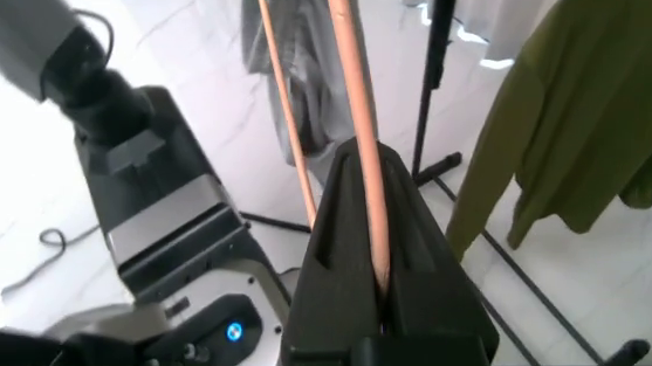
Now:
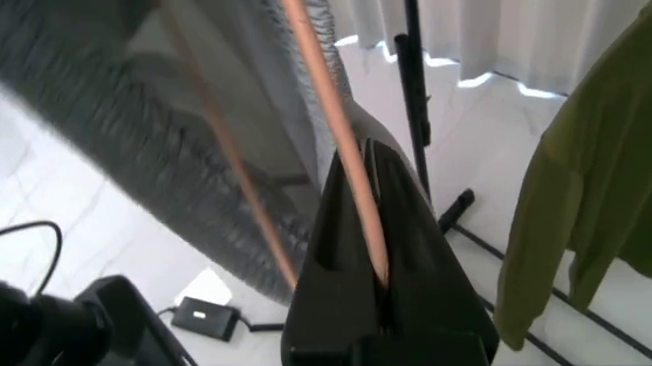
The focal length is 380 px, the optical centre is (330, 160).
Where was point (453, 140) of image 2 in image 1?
[459, 109]
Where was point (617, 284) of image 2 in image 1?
[557, 263]
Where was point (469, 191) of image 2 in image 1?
[458, 154]
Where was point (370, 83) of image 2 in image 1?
[400, 38]
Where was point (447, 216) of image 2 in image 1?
[431, 169]
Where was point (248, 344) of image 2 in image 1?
hidden
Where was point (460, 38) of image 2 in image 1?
[497, 16]
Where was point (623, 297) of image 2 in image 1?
[558, 274]
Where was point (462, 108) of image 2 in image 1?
[477, 83]
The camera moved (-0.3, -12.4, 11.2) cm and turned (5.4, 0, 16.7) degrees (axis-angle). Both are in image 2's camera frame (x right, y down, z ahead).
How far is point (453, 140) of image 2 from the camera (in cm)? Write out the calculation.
Match in image 1: (459, 109)
Lens distortion: small
With the camera's turn undone = (459, 109) rotated by (-5.4, 0, -16.7) degrees = (443, 110)
Disparity in y = 110 - 140 = -30 px
Pixels from centre = 110 - 160 = -50 px
Depth = (focal length * move down - pixels from centre * move ahead) / disparity = (380 * (-12.4) - (-50) * 11.2) / (-30) = (-4712 - (-560)) / (-30) = -4152 / (-30) = 138.4 cm
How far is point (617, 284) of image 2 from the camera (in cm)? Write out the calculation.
Match in image 1: (557, 263)
Lens distortion: too large to triangulate
Depth ~ 96.1 cm
